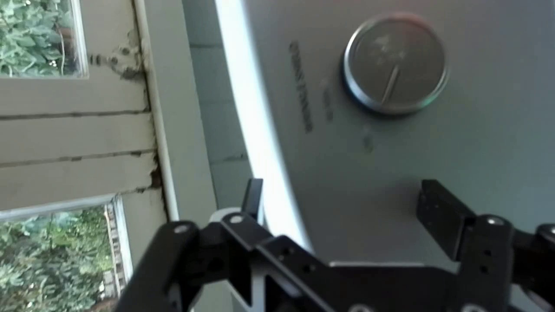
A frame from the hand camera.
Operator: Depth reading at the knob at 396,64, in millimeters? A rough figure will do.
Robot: 147 mm
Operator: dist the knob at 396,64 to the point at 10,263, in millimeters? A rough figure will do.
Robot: 426 mm
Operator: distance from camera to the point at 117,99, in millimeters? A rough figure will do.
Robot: 372 mm
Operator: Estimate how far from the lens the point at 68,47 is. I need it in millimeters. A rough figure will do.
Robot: 376 mm
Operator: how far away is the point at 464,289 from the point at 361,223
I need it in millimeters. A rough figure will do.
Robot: 84 mm
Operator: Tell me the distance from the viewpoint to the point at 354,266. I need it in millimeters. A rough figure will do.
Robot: 96 mm
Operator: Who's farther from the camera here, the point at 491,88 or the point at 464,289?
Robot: the point at 491,88
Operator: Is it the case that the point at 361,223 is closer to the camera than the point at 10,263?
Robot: yes
